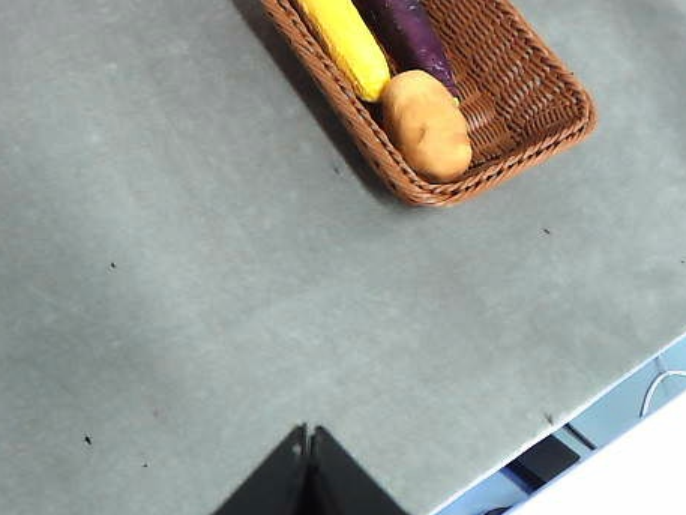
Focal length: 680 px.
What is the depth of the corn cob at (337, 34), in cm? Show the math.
Actual size ≈ 3.5 cm
Endpoints: (323, 43), (362, 20)
Size in pixels = √((362 - 323)² + (43 - 20)²) = 45 px
Depth = focal length × actual size / size in pixels = 680 × 3.5 / 45 = 52.9 cm
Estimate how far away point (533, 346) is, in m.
0.514
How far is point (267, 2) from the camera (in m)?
0.534
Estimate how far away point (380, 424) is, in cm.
46.4
